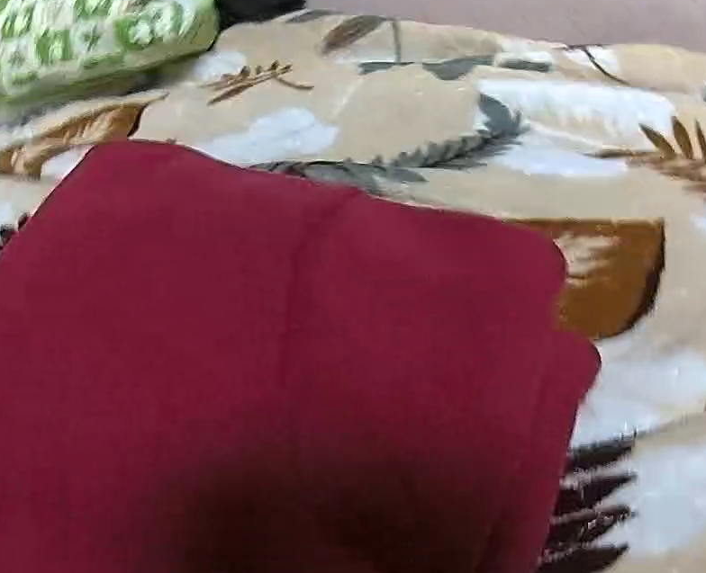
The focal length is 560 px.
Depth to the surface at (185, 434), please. 12.3 cm
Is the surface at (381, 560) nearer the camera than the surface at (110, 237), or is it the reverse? The surface at (381, 560)
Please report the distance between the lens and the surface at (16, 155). 42.3 cm
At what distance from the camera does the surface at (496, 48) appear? 44.8 cm
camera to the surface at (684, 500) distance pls 14.6 cm
